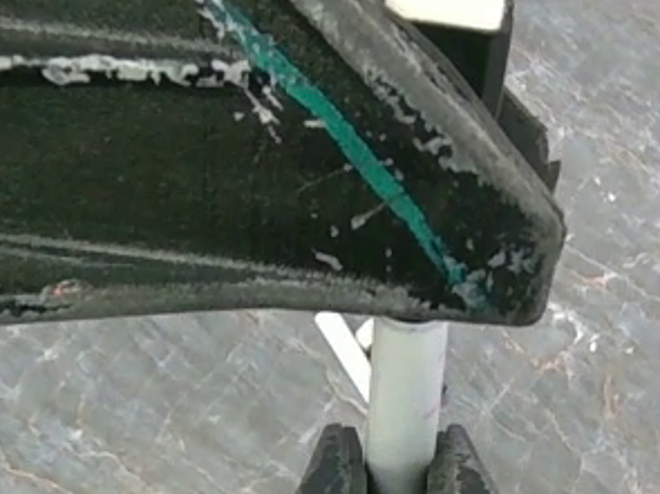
greater camera distance (the spot at (473, 372), the spot at (372, 403)):
The spot at (473, 372).
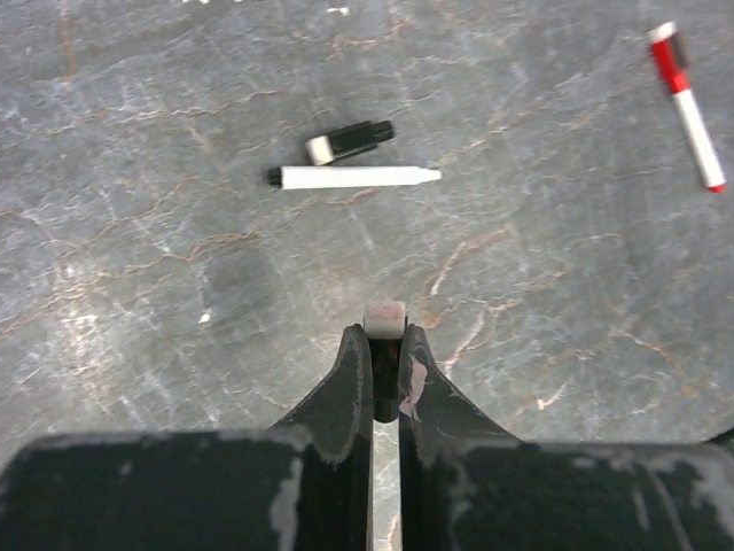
greater camera distance (the spot at (174, 258), the spot at (499, 158)):
The spot at (499, 158).
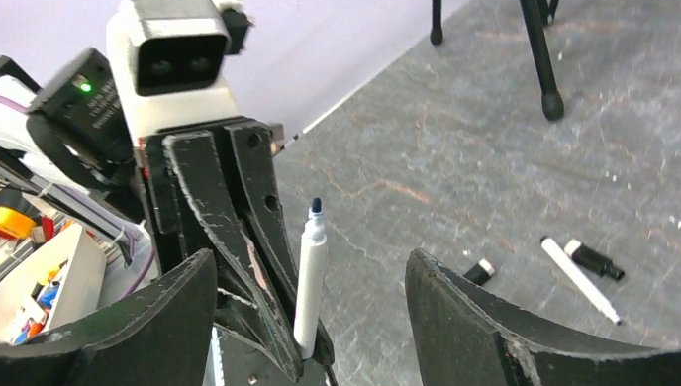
greater camera distance (the spot at (79, 372), the spot at (513, 300)):
The spot at (513, 300).
